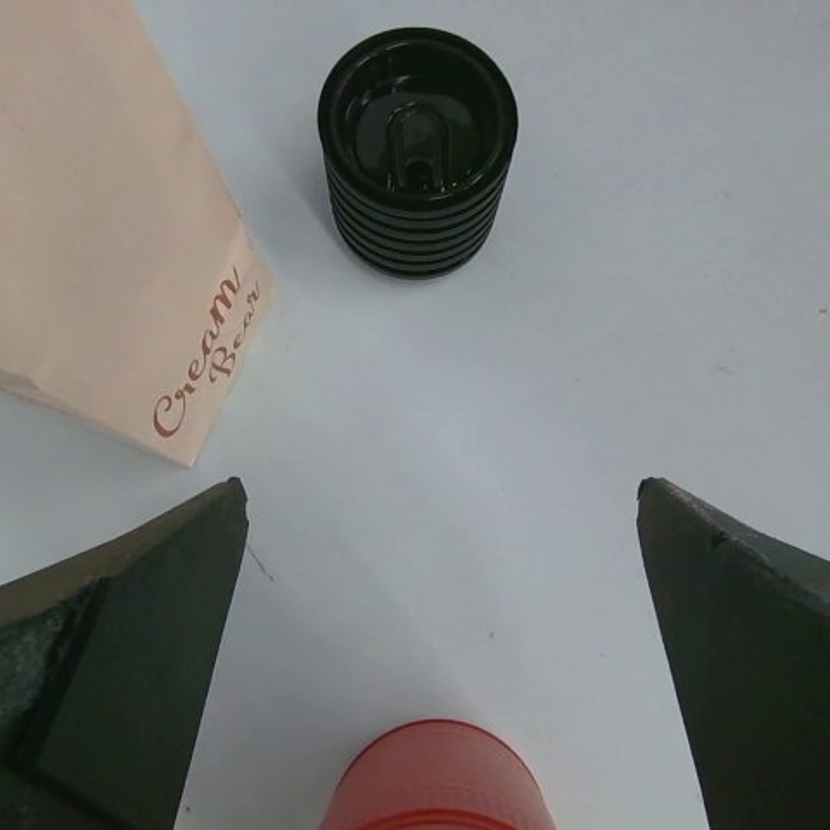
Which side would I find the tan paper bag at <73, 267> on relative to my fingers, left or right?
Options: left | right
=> left
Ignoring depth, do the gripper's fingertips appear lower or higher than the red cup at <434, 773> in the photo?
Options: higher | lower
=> higher
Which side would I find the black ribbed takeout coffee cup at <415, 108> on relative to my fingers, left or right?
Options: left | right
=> left
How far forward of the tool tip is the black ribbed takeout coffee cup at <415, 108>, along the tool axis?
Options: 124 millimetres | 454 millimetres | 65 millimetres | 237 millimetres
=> 237 millimetres
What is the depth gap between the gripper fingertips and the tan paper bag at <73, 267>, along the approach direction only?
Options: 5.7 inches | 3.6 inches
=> 3.6 inches
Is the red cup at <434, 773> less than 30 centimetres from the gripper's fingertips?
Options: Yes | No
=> Yes
